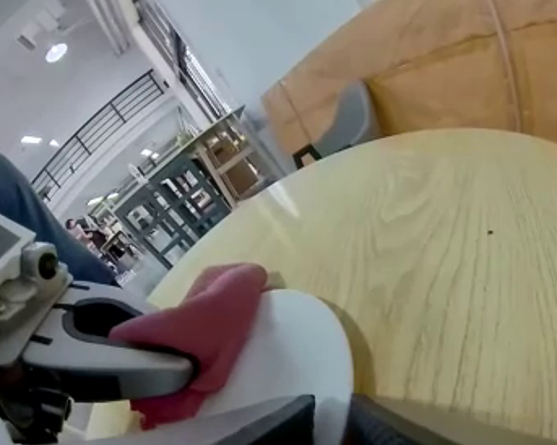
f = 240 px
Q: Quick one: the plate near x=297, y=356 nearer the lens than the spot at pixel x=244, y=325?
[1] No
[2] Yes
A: [2] Yes
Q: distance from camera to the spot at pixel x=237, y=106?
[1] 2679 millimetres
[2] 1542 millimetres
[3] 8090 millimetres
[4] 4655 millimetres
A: [1] 2679 millimetres
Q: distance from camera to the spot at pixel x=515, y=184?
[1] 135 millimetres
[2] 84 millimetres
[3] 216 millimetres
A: [1] 135 millimetres
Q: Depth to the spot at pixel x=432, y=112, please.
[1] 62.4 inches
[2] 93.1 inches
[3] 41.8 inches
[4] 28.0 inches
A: [4] 28.0 inches
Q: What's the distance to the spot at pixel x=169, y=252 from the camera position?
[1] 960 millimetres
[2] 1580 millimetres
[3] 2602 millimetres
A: [3] 2602 millimetres
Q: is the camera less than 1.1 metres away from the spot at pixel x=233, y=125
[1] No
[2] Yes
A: [1] No
